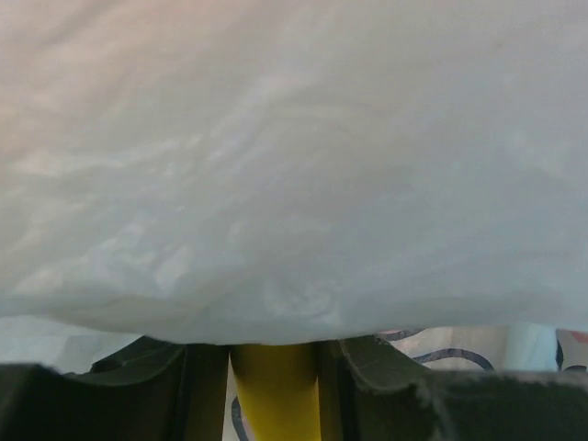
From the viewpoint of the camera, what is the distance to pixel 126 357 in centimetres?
8.0

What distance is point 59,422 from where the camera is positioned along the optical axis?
0.133 feet

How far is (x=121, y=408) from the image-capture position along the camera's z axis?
53mm

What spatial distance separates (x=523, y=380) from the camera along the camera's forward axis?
3.5 centimetres

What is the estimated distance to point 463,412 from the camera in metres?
0.034

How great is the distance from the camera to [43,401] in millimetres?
38
